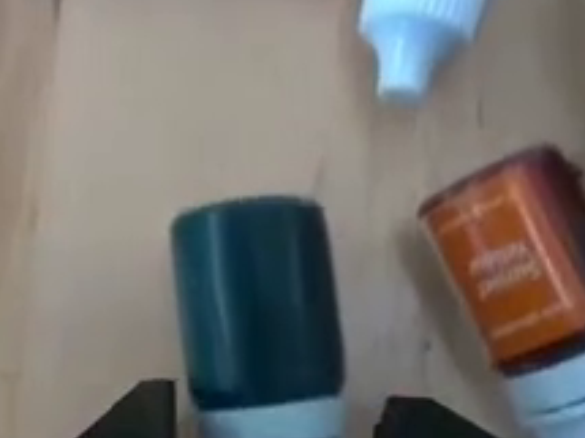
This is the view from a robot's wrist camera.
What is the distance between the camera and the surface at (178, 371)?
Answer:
114 mm
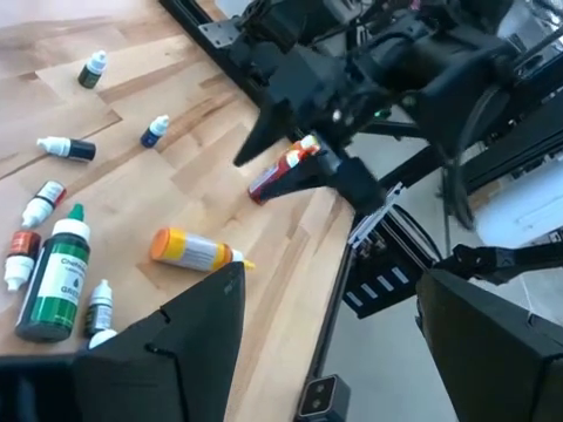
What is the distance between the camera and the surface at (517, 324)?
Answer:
69 mm
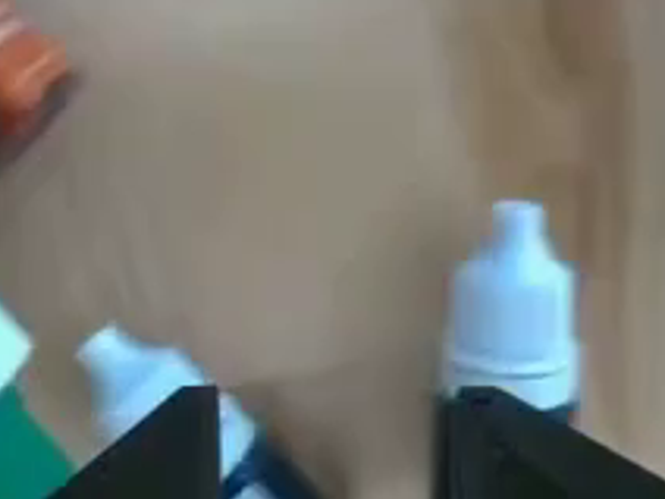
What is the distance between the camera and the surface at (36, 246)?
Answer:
144 mm
